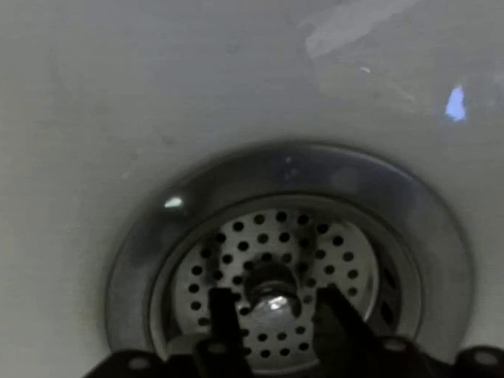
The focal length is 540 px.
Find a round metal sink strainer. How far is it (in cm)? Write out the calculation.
Pixel: (297, 219)
Opposite edges: (144, 214), (461, 338)
Span in pixels = sqrt((461 - 144)^2 + (338 - 214)^2) = 340 px
Actual span: about 10.8 cm
Distance from the camera = focal length * actual span / span in pixels = 540 * 10.8 / 340 = 17.2 cm
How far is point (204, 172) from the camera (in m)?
0.144
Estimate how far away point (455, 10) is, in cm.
12.7
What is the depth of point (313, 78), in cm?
13.4
